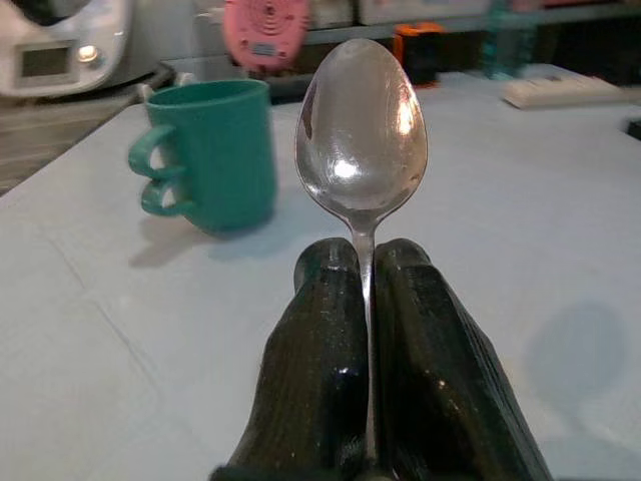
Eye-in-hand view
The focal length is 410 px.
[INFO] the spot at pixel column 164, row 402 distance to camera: 0.17 m
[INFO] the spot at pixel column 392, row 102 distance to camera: 0.12 m
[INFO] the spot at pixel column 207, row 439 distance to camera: 0.16 m
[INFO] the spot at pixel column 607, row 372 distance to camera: 0.17 m
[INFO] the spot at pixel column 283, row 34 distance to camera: 0.61 m
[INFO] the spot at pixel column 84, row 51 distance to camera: 0.69 m
